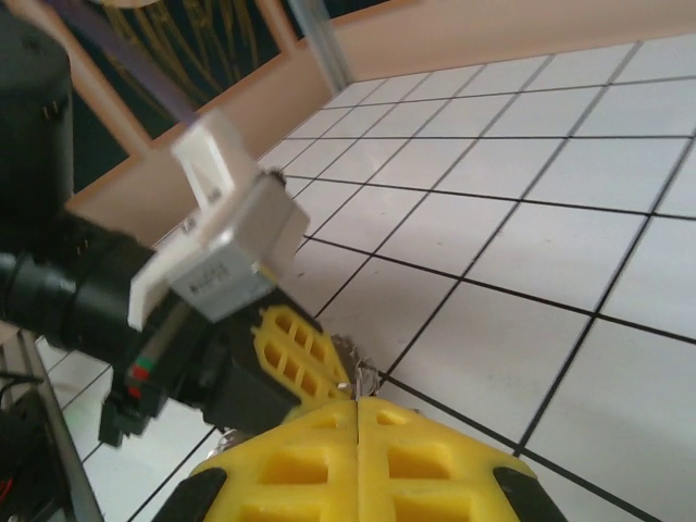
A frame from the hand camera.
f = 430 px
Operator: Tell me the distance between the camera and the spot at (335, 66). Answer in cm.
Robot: About 88.7 cm.
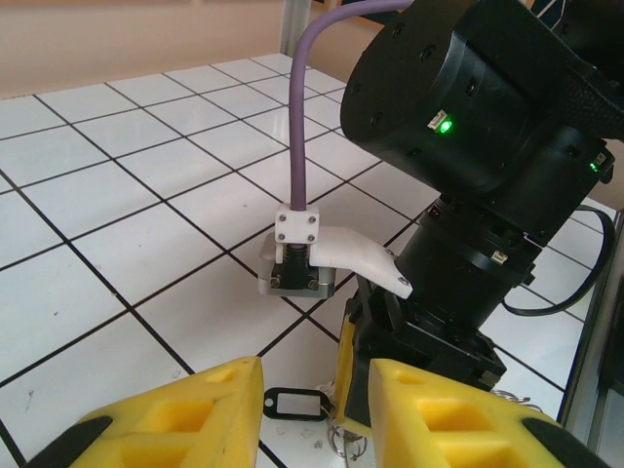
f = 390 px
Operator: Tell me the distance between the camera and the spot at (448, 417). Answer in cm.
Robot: About 7.3 cm.
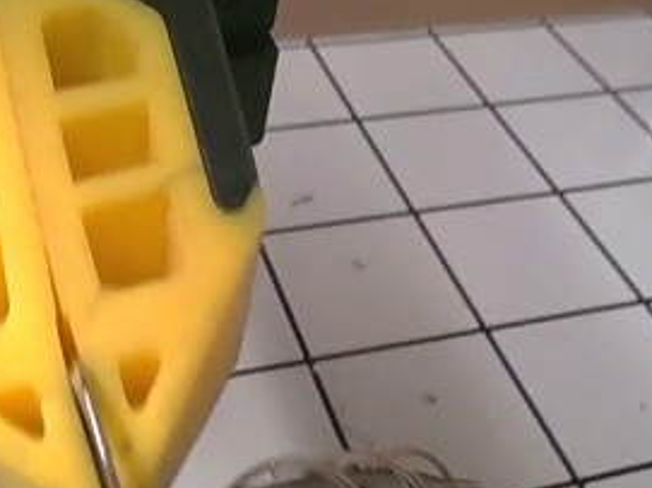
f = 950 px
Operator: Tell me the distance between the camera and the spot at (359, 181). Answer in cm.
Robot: About 60.3 cm.
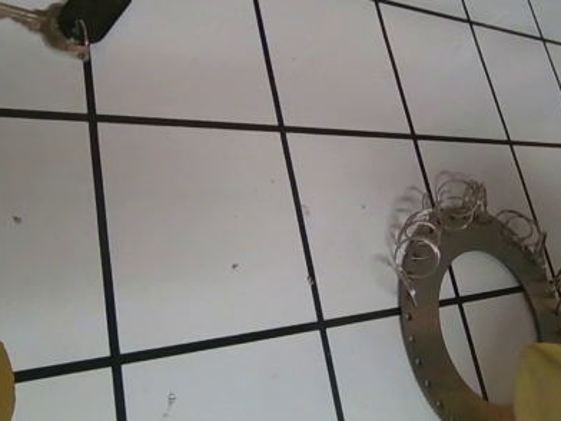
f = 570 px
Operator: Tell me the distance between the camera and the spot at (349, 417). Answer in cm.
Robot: About 26.8 cm.
